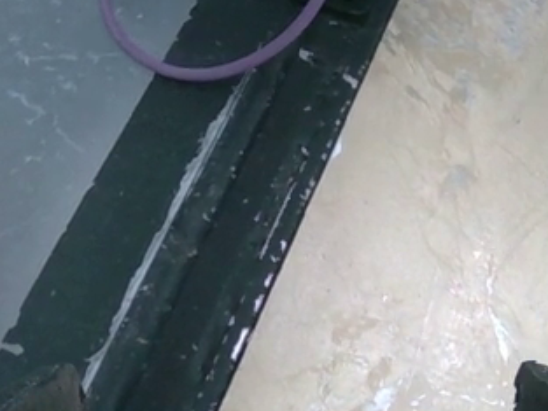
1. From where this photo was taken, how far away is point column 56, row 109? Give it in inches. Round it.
17 inches
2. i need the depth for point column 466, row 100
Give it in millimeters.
444 millimeters
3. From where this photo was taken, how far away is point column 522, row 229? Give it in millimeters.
407 millimeters
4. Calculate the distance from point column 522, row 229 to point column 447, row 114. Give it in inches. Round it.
3 inches
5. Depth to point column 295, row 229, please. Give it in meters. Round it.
0.41 meters
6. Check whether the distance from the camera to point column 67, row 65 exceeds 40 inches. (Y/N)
N
